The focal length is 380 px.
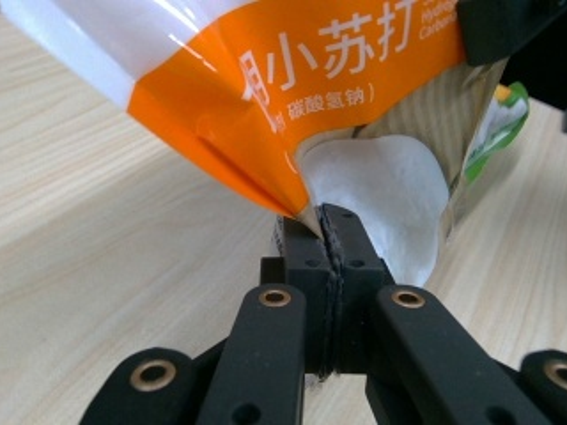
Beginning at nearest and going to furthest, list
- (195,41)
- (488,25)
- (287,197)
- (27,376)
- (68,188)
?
(195,41) → (287,197) → (488,25) → (27,376) → (68,188)

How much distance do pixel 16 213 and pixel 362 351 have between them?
0.581ft

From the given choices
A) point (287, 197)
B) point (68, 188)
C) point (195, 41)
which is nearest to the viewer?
point (195, 41)

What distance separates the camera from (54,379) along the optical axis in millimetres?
137

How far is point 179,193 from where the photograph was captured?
0.206 metres

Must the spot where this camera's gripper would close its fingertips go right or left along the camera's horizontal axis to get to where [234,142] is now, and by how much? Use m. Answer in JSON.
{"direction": "left", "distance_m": 0.019}

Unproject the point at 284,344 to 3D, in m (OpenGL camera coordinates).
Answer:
(0.000, -0.021, -0.060)

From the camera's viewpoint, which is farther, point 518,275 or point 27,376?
point 518,275

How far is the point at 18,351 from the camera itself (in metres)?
0.141

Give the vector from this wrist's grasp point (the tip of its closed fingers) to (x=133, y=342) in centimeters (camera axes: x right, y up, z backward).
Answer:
(-6.9, -4.5, -3.7)

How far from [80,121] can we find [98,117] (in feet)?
0.034

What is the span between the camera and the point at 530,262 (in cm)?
21.4

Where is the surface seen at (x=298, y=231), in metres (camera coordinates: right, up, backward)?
(0.004, -0.005, -0.096)

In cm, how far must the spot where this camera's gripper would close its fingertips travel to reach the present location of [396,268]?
4.6

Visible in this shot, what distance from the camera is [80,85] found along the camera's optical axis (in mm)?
256

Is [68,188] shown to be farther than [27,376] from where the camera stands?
Yes

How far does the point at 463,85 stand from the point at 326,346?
0.283ft

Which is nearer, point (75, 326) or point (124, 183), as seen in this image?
point (75, 326)

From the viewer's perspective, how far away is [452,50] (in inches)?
3.84

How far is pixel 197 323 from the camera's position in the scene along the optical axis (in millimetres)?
160

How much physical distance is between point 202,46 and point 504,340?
0.184 metres

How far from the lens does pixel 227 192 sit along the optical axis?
212 millimetres

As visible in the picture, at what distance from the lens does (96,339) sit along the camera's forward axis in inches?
5.86

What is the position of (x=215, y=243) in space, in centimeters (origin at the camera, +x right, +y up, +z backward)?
(-3.3, -1.5, -18.8)

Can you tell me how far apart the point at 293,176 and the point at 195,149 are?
22 millimetres

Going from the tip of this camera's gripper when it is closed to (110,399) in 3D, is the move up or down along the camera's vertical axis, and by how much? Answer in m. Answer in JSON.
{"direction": "down", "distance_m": 0.019}

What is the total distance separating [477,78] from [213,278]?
0.129m
